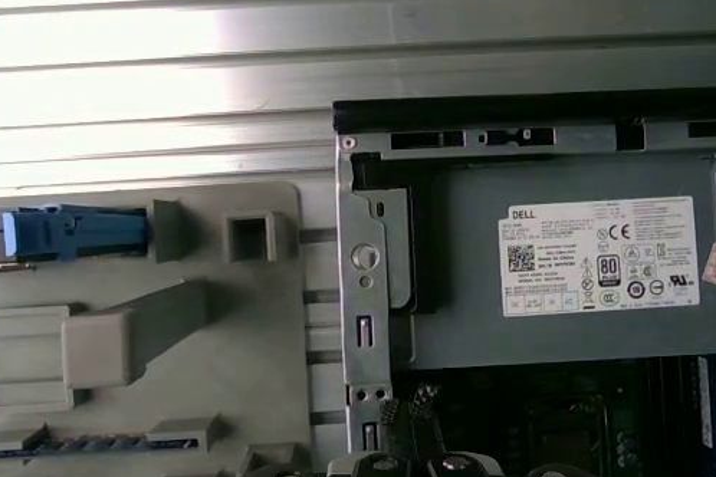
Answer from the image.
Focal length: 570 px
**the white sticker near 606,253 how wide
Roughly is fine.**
4 cm.

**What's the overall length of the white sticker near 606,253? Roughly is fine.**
8 cm.

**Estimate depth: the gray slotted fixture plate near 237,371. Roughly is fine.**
36 cm.

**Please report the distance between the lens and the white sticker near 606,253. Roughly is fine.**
22 cm.

